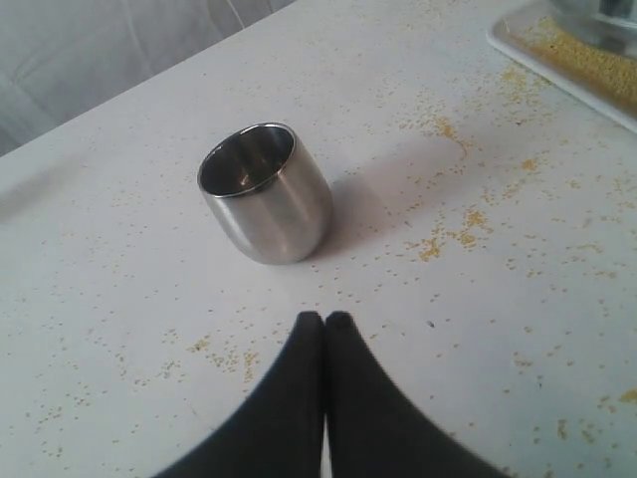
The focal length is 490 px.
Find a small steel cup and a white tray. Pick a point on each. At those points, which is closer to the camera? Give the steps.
Small steel cup: pixel (262, 183), depth ≈ 27.6 cm
White tray: pixel (514, 24), depth ≈ 43.3 cm
Depths: 27.6 < 43.3
Closer: small steel cup
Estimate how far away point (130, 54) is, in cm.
72.8
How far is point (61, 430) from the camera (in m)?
0.306
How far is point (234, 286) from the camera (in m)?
0.335
